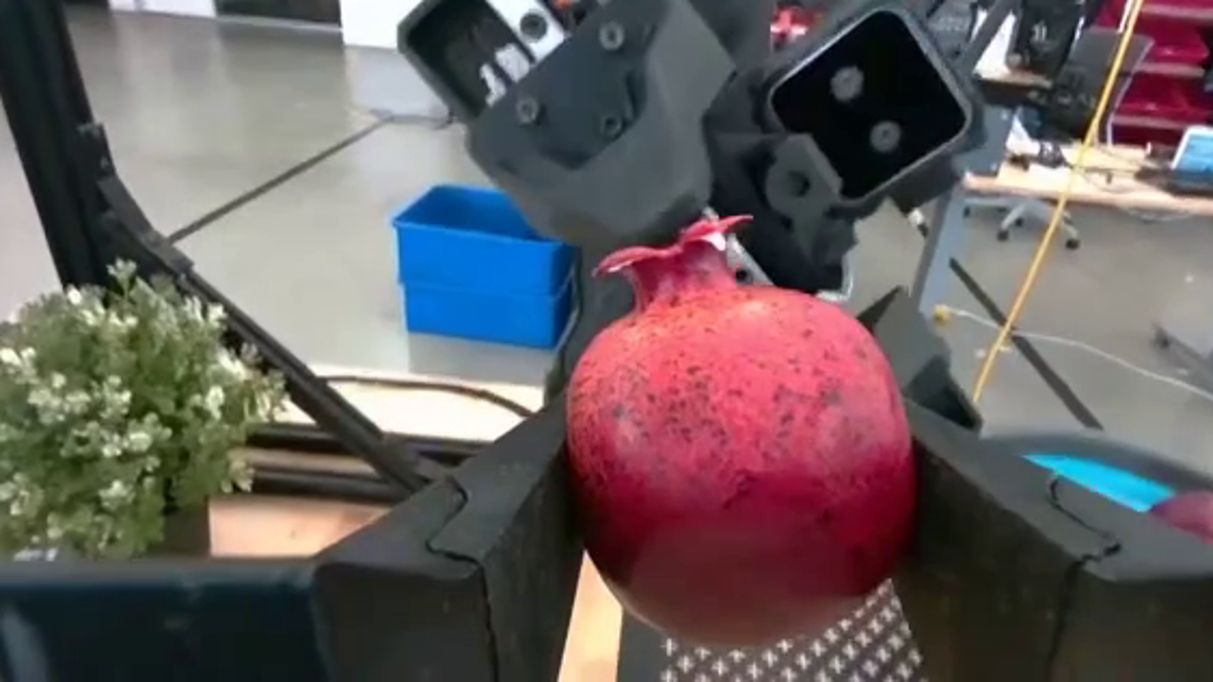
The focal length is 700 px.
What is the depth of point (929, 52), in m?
0.180
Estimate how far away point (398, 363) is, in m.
2.236
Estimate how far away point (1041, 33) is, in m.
4.392
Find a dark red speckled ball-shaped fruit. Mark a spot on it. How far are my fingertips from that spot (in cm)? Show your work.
Where the fingertips would meet: pixel (720, 413), depth ≈ 10.9 cm
Dark red speckled ball-shaped fruit: pixel (743, 445), depth ≈ 7.4 cm
Ahead = object depth − fingertip depth = 7.4 − 10.9 = -3.5 cm
Right of the fingertips ≈ -0.1 cm
Down from the fingertips ≈ -0.2 cm
Distance = √(ahead² + right² + down²) = √((-3.5)² + (-0.1)² + (-0.2)²) = 3.5 cm
